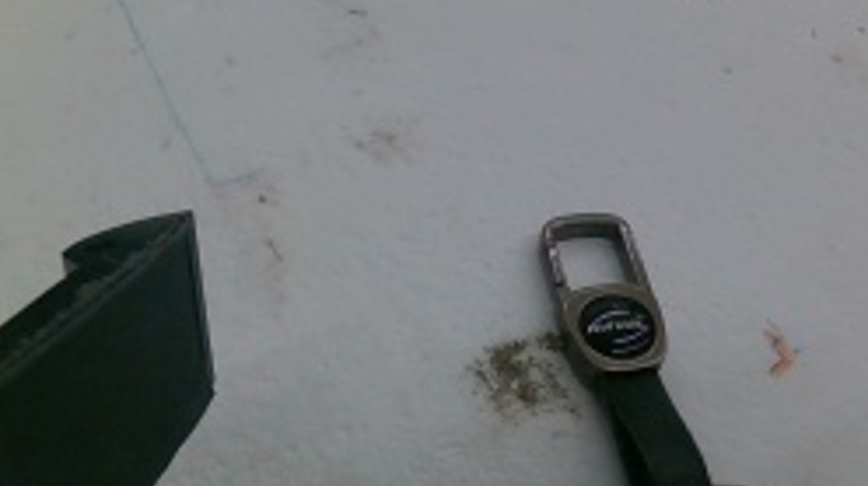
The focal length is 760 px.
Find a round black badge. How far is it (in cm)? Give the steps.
Position in the image: (621, 330)
Edge pixels: (582, 328), (656, 328)
Size in the image = 656 − 582 = 74 px
True size ≈ 1.5 cm
Depth = focal length × true size ÷ size in the image = 760 × 1.5 ÷ 74 = 15.4 cm
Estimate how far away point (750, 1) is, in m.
0.25
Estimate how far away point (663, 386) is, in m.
0.15
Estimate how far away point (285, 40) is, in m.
0.22
